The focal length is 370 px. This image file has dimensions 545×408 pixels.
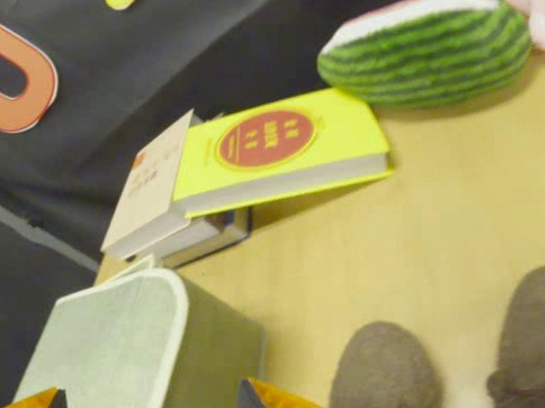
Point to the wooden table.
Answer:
[494,198]

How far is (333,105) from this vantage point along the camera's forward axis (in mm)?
513

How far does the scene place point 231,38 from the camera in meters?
0.637

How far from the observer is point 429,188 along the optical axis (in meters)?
0.388

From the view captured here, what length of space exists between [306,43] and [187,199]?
0.430m

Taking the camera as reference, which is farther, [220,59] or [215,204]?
[220,59]

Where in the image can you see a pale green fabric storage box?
(134,389)

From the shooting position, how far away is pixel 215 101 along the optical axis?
72.9 cm

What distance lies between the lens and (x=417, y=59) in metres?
0.361

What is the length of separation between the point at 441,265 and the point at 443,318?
0.058 meters

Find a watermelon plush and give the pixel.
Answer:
(427, 52)

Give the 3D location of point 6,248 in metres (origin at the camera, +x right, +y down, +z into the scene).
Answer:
(-0.757, 0.137, 0.855)

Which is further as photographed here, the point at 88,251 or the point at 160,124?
the point at 88,251

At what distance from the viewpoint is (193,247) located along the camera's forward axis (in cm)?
53.1

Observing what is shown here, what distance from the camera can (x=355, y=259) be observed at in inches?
15.16

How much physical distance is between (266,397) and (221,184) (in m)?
0.346

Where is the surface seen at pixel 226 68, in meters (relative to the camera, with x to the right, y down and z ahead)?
(-0.069, -0.305, 0.678)

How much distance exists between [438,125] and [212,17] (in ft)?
1.463

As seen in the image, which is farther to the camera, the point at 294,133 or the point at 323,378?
the point at 294,133

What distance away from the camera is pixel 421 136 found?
0.449 m
